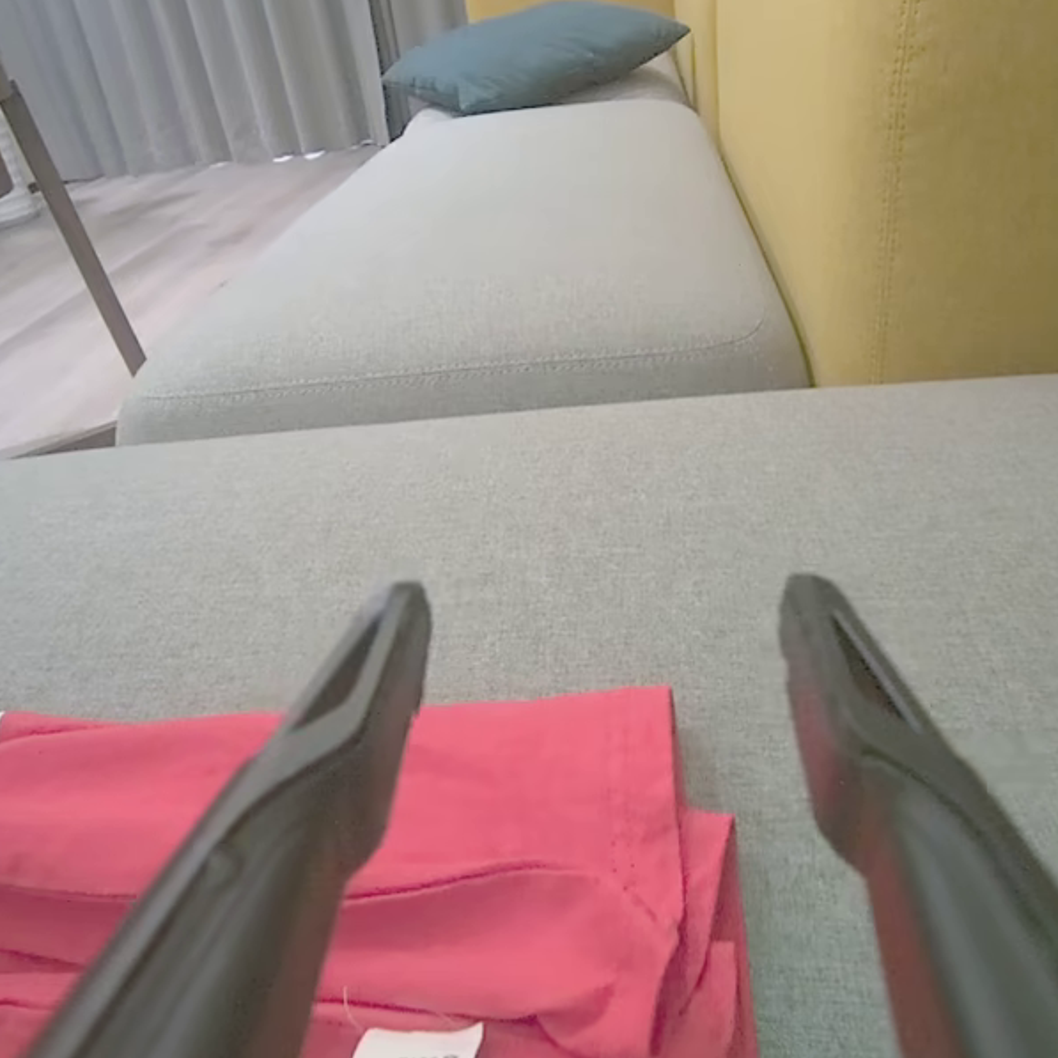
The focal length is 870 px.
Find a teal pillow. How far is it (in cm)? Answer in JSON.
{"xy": [514, 61], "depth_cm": 157.8}
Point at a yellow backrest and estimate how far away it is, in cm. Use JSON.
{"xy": [1051, 29], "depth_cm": 46.4}
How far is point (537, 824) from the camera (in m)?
0.227
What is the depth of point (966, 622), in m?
0.295
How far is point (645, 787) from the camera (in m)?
0.229
